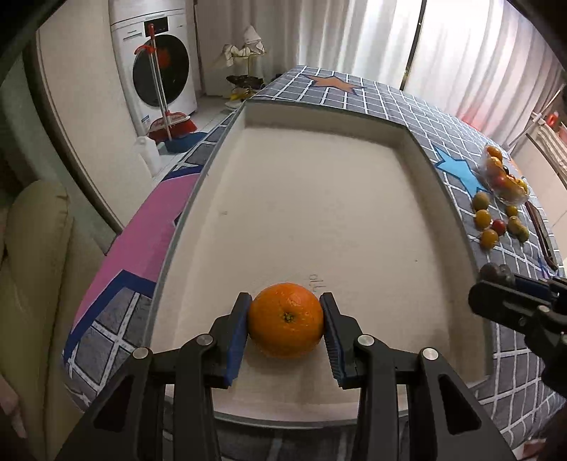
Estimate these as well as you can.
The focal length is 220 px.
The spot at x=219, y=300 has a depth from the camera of 12.8 cm.
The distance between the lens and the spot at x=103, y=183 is 58.9 cm.
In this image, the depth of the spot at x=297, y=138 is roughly 23.2 cm.
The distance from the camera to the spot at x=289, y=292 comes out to 9.9 cm.
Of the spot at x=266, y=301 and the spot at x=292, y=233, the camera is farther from the spot at x=292, y=233.
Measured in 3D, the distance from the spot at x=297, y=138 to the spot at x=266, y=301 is 20.0 cm.
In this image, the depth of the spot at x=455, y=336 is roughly 11.7 cm.
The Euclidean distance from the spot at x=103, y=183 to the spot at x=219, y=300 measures 83.2 cm.
